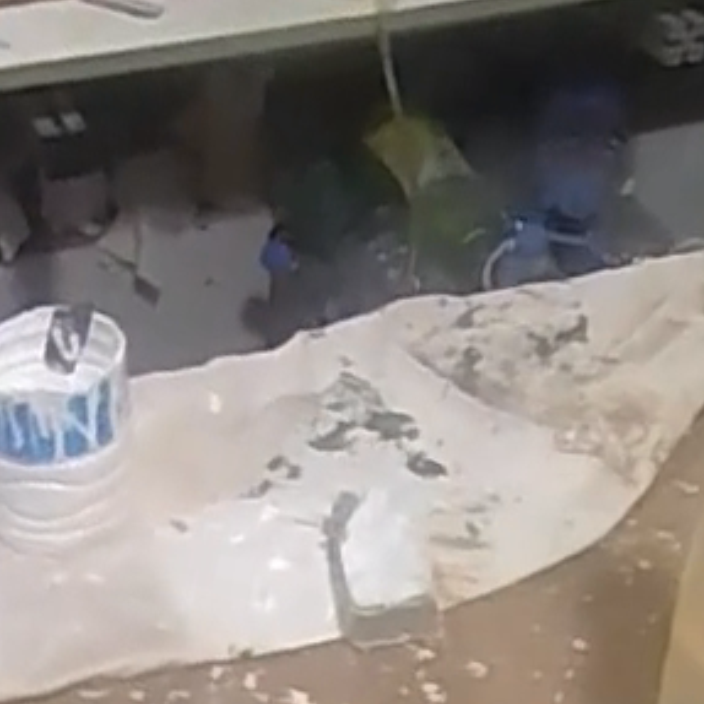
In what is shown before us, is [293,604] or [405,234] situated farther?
[405,234]

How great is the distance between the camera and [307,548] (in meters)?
0.600

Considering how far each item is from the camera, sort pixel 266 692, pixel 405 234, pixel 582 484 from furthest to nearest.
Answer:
pixel 405 234 → pixel 582 484 → pixel 266 692

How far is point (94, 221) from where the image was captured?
1.702 meters

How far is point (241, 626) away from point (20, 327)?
6.54 inches

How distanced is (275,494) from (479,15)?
85.5 centimetres

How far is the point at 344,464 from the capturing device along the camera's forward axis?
659 millimetres

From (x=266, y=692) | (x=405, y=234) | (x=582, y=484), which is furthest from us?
(x=405, y=234)

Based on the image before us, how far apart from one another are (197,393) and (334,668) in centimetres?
18.8

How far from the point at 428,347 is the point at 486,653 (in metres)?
0.219

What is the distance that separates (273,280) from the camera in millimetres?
1695

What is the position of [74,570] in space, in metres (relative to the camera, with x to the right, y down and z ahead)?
(-0.116, 0.092, 0.589)

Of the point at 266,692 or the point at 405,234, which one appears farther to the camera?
the point at 405,234

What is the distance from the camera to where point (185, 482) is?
644 mm

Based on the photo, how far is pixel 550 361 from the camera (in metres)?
0.708

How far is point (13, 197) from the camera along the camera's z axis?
1.606 metres

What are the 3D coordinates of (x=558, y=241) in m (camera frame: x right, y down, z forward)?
(0.219, -0.116, 1.519)

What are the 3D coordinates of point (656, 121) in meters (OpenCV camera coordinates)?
(0.401, -0.303, 1.894)

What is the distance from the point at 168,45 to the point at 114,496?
2.327 ft

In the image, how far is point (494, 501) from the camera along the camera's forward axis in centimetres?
61.5

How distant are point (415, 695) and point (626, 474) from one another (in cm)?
15.8

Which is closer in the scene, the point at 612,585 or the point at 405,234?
the point at 612,585

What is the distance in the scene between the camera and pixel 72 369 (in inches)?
24.20
